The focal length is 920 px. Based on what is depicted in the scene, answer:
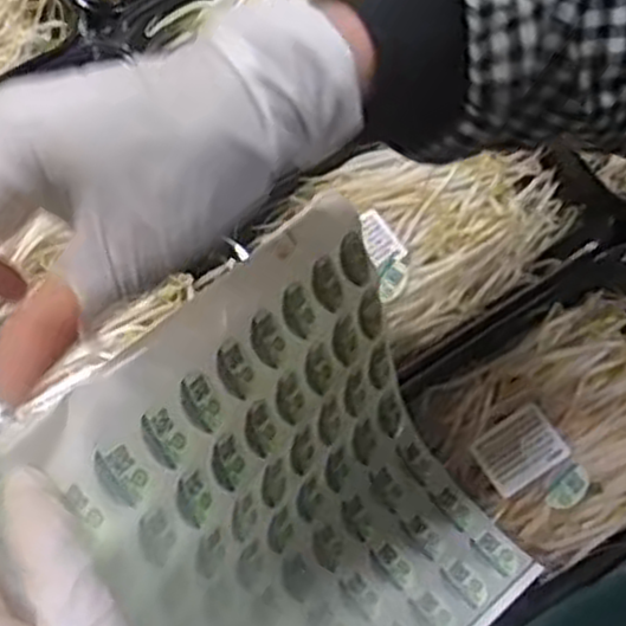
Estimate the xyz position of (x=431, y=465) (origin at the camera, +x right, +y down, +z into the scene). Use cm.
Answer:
(5.4, 7.2, 44.1)

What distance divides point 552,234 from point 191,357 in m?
0.265

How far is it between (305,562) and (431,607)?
0.214ft

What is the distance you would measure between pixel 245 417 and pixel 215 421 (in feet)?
0.055

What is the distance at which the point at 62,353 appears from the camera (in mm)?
250

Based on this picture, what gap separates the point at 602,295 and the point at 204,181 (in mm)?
307

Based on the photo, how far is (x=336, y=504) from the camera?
40.2 centimetres

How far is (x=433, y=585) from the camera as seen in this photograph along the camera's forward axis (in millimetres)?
419

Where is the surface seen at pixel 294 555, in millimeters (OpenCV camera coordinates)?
(-9, 102, 385)

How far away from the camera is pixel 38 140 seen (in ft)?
0.786

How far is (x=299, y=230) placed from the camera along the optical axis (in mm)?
371

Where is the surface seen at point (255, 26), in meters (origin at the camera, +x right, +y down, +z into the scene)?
(-0.018, -0.082, 0.268)

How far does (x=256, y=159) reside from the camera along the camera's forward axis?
0.257 m

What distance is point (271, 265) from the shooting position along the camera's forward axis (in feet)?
1.179

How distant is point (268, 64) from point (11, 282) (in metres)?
0.107

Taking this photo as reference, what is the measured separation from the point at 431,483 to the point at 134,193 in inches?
9.63

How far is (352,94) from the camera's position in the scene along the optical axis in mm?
272

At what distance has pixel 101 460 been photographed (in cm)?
29.0
